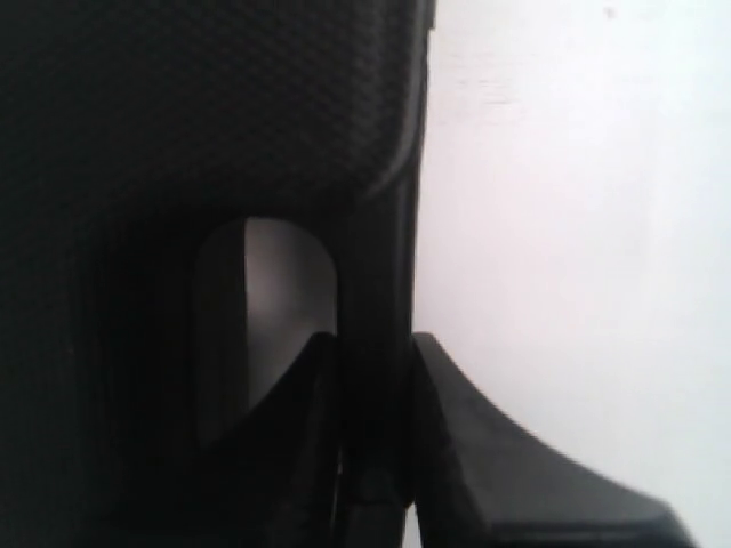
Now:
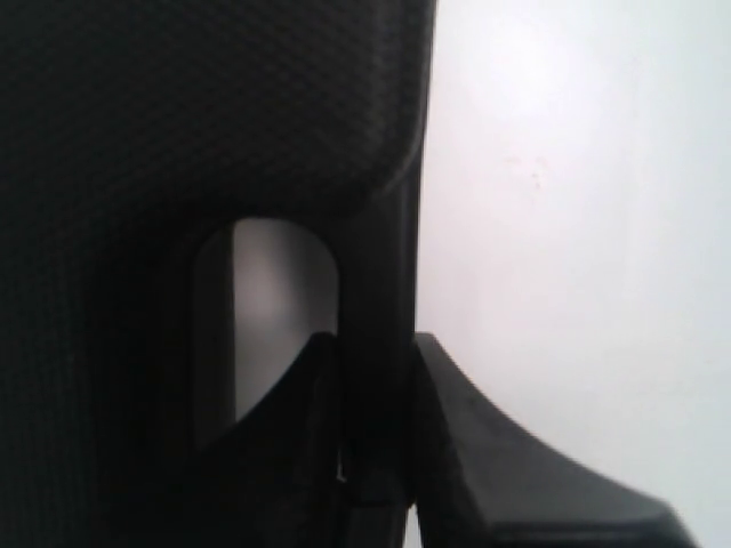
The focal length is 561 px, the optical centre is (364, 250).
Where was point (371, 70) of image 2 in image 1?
moved
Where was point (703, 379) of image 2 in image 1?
out of view
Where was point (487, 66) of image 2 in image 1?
out of view
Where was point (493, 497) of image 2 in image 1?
on the gripper
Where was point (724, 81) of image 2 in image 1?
out of view
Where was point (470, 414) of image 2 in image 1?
on the gripper
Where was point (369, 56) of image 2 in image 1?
moved
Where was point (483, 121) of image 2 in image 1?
out of view
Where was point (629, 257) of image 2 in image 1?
out of view
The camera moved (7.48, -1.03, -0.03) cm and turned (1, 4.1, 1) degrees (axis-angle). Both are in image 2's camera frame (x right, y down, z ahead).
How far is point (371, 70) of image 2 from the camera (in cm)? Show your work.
In image 1: it moved, so can't triangulate
Depth ≈ 7.7 cm
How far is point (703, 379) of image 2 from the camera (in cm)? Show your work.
In image 1: out of view, so can't triangulate
Depth ≈ 15.3 cm
